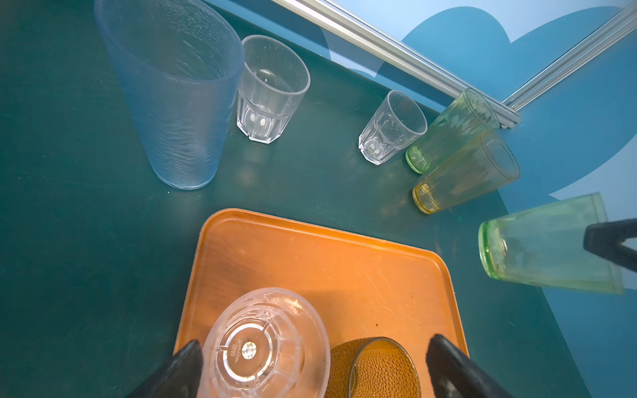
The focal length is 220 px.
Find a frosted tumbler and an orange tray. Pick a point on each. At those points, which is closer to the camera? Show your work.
Frosted tumbler: pixel (173, 46), depth: about 17.8 cm
Orange tray: pixel (377, 286), depth: about 30.7 cm
Comparison: 17.8 < 30.7
Closer: frosted tumbler
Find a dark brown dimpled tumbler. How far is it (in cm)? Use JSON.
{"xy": [372, 369], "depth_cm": 22.4}
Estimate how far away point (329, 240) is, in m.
0.300
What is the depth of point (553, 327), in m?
0.485
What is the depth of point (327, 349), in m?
0.155
